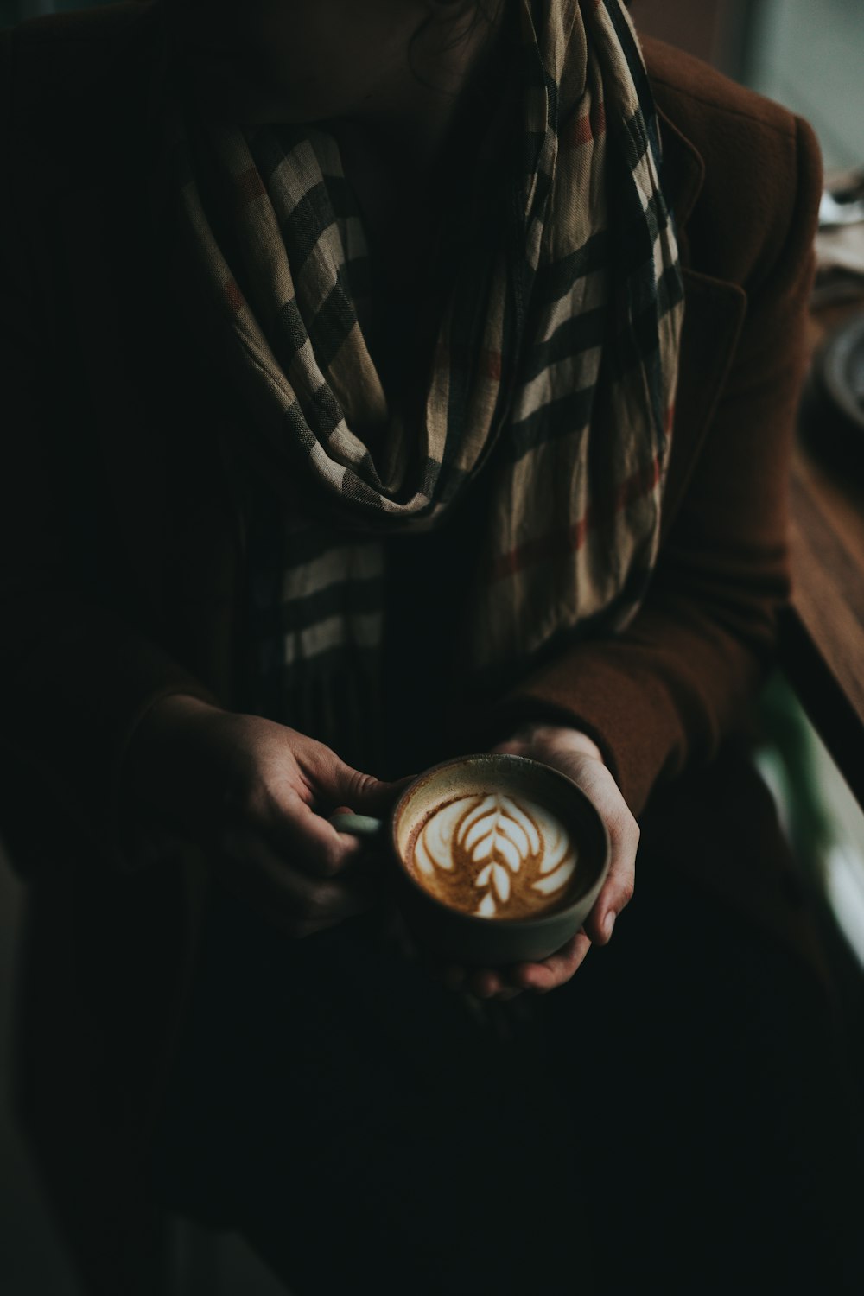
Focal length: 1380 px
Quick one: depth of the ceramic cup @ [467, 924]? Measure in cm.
58.7 centimeters

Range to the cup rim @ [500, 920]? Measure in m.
0.586 meters

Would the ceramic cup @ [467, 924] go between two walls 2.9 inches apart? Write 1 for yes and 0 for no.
0

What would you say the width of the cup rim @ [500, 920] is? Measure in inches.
3.7 inches

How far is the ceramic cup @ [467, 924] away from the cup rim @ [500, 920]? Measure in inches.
0.5 inches

